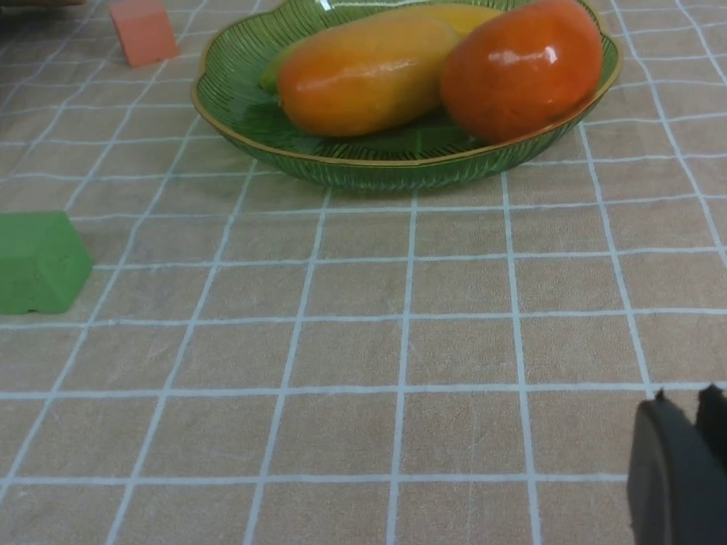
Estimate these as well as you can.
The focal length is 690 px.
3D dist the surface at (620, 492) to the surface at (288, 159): 22 centimetres.
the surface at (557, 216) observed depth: 34 centimetres.
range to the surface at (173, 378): 29 centimetres.
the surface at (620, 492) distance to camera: 22 centimetres.
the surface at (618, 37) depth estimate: 48 centimetres.
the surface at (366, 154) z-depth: 40 centimetres.
